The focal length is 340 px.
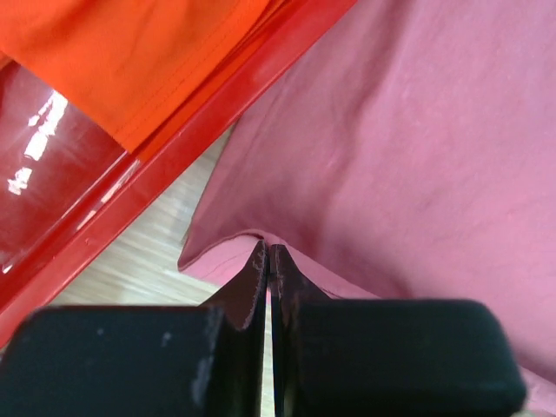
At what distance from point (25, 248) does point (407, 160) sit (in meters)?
0.26

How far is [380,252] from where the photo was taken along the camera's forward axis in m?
0.27

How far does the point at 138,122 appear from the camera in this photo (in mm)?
197

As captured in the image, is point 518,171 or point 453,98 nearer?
point 453,98

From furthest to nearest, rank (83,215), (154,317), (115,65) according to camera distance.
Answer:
1. (83,215)
2. (115,65)
3. (154,317)

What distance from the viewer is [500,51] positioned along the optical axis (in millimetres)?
222

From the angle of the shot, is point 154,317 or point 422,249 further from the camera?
point 422,249

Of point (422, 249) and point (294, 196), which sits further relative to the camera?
point (422, 249)

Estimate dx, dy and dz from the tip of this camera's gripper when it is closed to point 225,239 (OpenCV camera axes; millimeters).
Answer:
(-32, 1, 76)

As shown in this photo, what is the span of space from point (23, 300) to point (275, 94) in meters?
0.17

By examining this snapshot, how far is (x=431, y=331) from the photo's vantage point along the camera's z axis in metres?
0.03

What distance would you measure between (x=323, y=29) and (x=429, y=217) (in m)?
0.18

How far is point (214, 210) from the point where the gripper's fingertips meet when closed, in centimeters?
9.4

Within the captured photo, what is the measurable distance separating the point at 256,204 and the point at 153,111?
0.288 feet

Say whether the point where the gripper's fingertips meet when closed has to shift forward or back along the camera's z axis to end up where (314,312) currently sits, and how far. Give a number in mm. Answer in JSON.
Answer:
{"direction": "back", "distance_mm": 115}

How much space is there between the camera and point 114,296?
24.7 cm

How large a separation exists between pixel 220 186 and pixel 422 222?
15.7 cm

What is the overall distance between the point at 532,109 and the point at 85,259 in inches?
11.72

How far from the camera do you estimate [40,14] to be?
0.525ft

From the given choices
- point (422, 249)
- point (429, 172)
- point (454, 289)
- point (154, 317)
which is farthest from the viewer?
point (454, 289)

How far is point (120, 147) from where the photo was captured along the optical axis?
0.20m

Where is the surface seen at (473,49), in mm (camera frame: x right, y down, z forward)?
(126, -104, 219)

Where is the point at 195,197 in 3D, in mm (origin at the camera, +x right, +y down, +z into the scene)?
(-56, -9, 229)

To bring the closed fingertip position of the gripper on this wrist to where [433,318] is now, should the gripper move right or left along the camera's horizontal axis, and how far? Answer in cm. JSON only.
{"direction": "right", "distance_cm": 1.9}

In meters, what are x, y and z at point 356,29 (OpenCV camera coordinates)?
(0.047, -0.108, 0.203)

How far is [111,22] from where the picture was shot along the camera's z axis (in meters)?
0.17

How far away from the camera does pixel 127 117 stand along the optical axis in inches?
7.67
